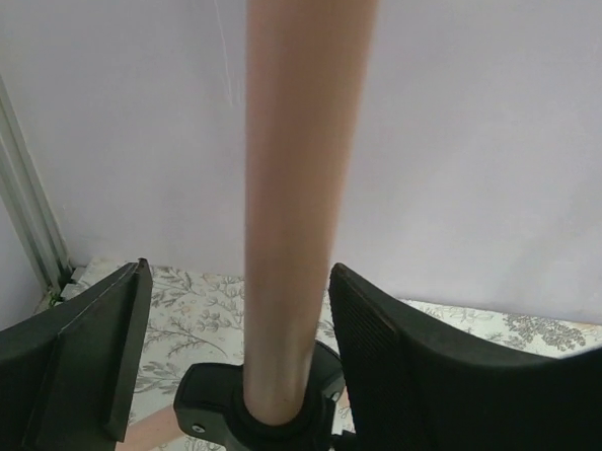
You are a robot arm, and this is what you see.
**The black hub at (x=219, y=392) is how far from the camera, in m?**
Depth: 0.145 m.

